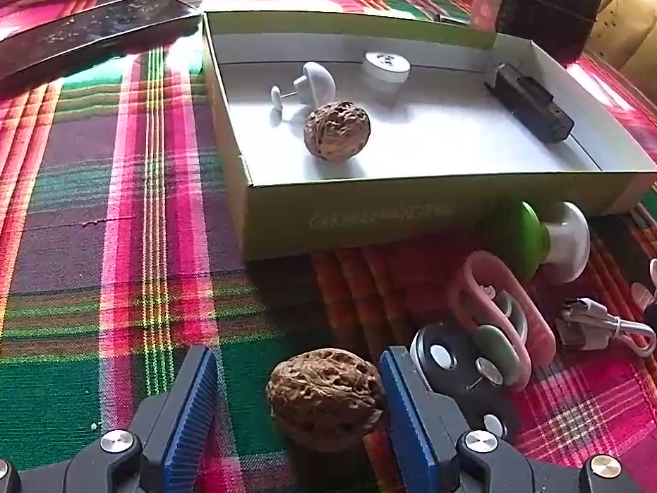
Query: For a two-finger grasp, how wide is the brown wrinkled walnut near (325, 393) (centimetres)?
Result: Close to 2.9 centimetres.
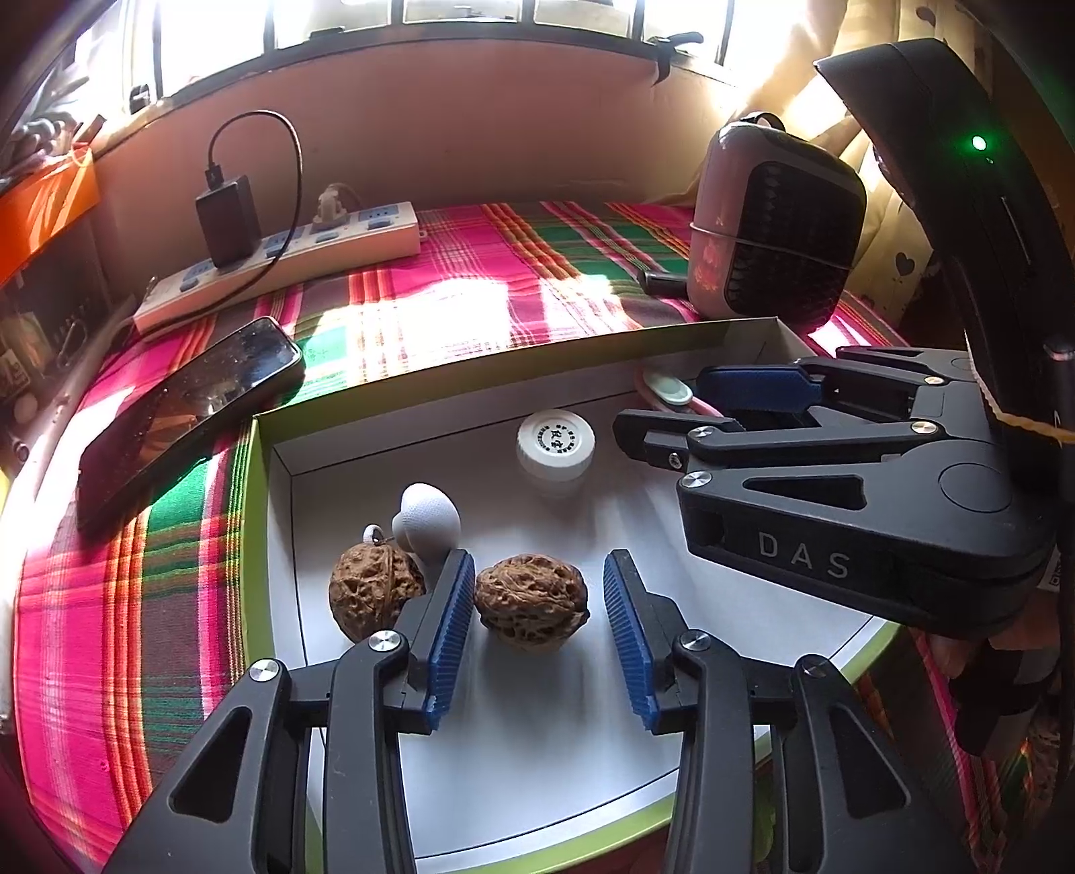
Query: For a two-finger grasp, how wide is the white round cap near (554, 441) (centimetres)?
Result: Close to 2.6 centimetres.
